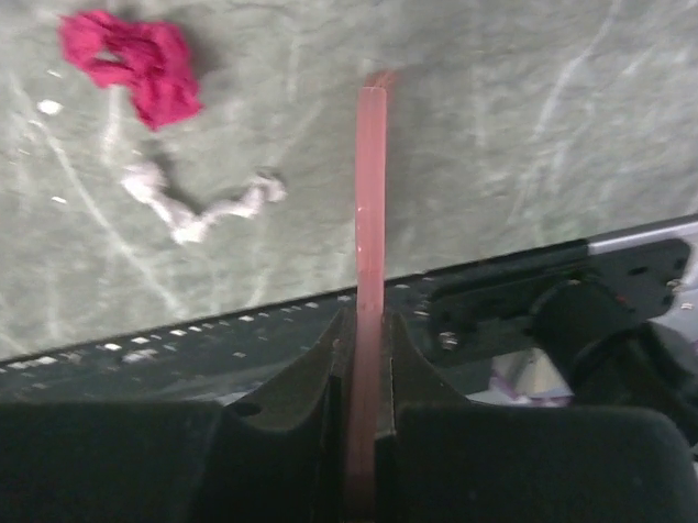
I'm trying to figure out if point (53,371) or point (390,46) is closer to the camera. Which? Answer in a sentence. From the camera's viewpoint, the closer of point (53,371) and point (390,46) is point (390,46).
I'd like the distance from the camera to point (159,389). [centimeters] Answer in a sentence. The image puts point (159,389) at a depth of 32.4cm.
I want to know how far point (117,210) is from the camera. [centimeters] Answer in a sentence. From where the picture was taken, point (117,210) is about 25.4cm away.
